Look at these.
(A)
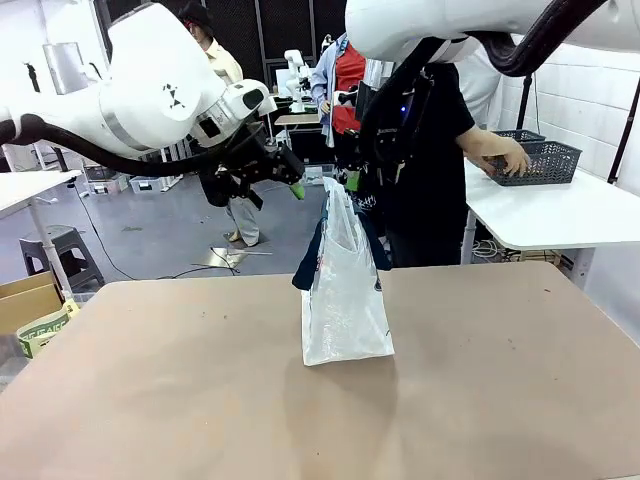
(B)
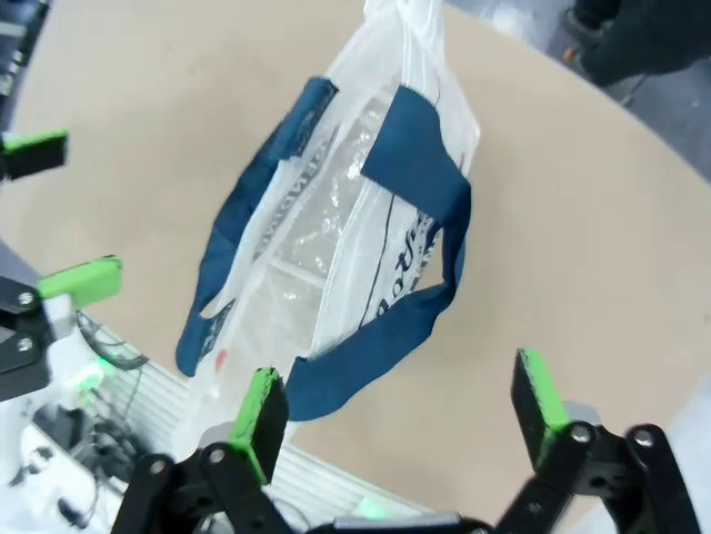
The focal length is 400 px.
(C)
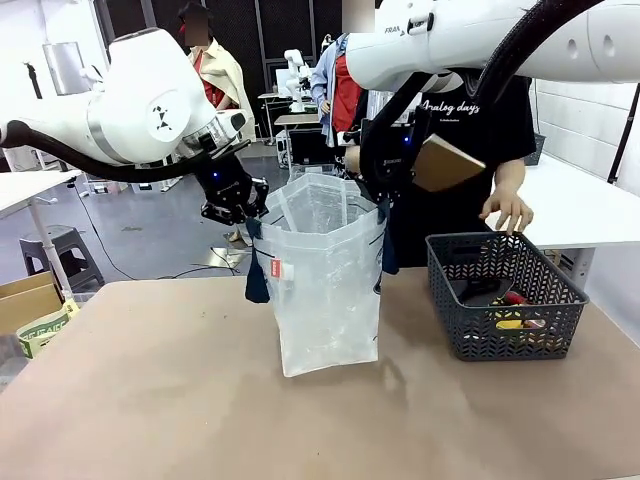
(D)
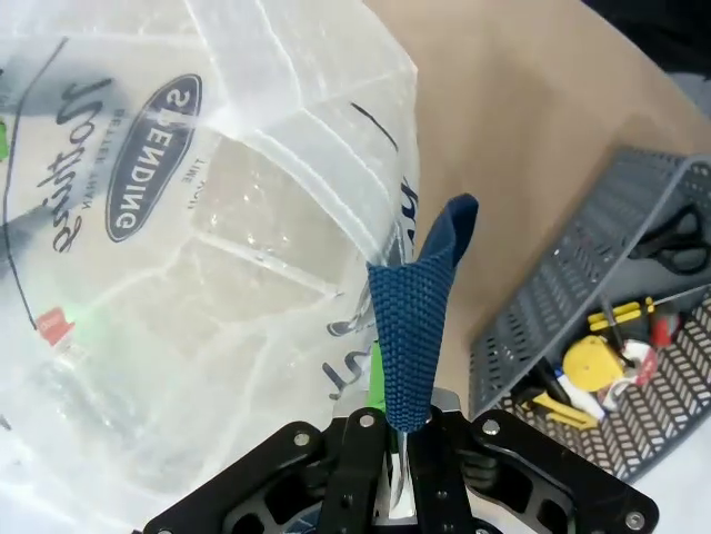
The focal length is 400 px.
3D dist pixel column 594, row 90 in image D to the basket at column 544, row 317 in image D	8.5 inches.
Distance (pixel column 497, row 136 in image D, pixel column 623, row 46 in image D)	6.4 inches.
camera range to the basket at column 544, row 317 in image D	11.7 inches.
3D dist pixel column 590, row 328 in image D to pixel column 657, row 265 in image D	4.1 inches.
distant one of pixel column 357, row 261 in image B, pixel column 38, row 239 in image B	Pixel column 38, row 239 in image B.
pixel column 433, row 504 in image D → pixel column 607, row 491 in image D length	1.6 inches.
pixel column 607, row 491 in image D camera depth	2.6 inches.
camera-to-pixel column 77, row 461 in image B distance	32.2 inches.
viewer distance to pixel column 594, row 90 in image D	11.7 inches.
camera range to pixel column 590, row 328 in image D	15.3 inches.
